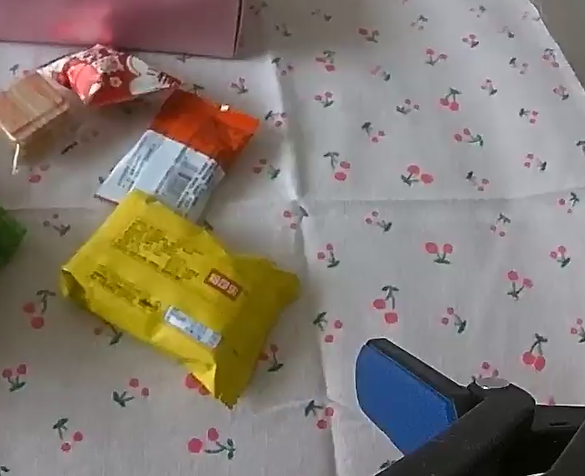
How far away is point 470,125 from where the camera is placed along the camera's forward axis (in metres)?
0.346

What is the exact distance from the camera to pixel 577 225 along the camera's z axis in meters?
0.311

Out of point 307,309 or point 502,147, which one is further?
point 502,147

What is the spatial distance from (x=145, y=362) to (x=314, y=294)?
0.079m

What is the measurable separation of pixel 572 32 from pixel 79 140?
98.8 cm

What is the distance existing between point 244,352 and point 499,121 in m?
0.206

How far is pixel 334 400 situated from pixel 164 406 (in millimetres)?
69

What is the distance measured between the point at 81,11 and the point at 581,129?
29.8 cm

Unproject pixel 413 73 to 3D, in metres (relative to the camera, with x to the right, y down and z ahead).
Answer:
(0.075, -0.097, 0.364)

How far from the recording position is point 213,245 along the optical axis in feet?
0.849

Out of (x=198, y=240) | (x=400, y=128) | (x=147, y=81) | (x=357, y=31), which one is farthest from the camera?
(x=357, y=31)

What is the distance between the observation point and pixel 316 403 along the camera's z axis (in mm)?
249

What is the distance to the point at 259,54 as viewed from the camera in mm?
355

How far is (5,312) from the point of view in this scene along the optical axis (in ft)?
0.811

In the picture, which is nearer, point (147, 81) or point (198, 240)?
point (198, 240)

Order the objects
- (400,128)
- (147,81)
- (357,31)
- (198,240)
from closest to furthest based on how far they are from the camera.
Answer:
1. (198,240)
2. (147,81)
3. (400,128)
4. (357,31)

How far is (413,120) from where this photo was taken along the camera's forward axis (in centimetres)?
34.3

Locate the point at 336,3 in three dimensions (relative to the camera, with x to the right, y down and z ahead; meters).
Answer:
(0.033, -0.152, 0.392)

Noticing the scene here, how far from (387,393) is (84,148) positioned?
0.230 metres

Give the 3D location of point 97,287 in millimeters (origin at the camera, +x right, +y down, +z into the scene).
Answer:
(-77, 20, 241)

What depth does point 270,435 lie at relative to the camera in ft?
0.784

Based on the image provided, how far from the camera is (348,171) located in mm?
316

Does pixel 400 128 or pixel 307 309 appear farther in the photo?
pixel 400 128
